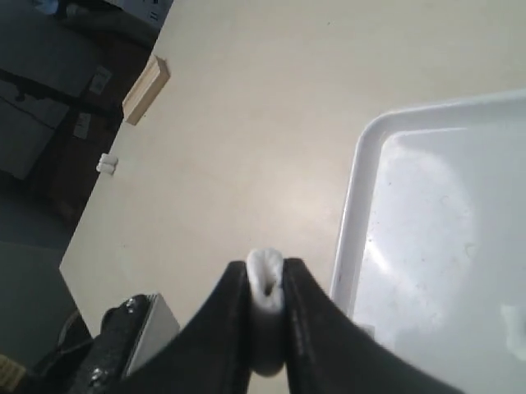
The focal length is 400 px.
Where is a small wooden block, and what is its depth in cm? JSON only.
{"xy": [154, 77], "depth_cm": 64.6}
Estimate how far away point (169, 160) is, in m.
0.566
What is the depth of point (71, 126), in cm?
154.8
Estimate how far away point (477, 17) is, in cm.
29.0
